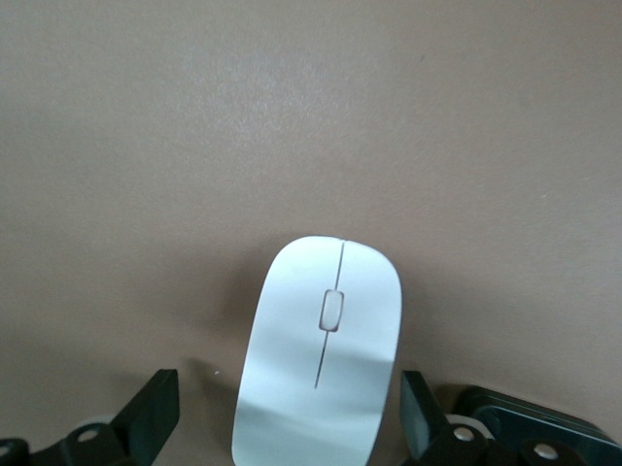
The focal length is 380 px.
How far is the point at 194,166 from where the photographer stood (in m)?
0.16

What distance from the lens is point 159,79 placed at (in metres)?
0.16

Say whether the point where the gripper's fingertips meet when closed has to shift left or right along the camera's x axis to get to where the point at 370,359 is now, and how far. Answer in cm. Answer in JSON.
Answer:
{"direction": "right", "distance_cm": 3.3}

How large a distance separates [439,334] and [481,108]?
0.10 m

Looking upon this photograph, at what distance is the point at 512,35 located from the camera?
0.508ft

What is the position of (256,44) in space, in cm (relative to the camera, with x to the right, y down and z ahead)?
(-2.4, -8.0, 15.5)

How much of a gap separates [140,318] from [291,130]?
106 mm

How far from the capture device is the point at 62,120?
0.16m

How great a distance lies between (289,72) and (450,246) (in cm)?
10.1

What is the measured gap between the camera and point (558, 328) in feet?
0.55

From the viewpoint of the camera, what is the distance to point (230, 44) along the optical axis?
155 millimetres

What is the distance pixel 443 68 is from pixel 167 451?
0.690ft

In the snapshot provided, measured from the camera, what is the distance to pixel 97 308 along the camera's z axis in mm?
166

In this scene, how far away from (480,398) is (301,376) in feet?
0.26

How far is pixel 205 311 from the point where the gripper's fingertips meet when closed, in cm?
4.8

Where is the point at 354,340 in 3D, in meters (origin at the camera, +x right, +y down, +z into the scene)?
(0.016, 0.040, 0.147)

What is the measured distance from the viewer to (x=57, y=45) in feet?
0.51

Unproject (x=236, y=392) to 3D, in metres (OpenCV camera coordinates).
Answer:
(-0.035, 0.071, 0.171)

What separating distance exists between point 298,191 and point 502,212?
89mm

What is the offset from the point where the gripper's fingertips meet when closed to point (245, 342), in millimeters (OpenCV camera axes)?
(-20, -15, 4)

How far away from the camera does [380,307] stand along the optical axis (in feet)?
0.48

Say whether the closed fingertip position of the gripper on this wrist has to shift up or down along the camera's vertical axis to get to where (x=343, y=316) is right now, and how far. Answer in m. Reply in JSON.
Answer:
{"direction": "up", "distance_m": 0.031}
